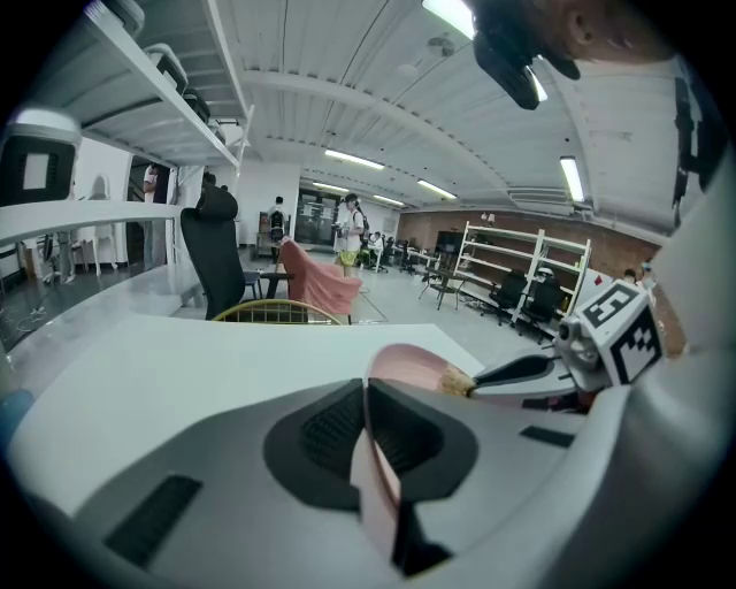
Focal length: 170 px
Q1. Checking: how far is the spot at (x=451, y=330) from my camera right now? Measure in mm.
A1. approx. 2355 millimetres

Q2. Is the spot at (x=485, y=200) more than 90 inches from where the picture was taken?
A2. yes

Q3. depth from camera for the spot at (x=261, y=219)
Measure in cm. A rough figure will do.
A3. approx. 407 centimetres

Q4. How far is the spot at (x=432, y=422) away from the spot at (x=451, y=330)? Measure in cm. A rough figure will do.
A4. approx. 263 centimetres

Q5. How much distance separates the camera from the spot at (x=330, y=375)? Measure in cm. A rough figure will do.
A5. approx. 26 centimetres

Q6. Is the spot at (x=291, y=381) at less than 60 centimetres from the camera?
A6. yes

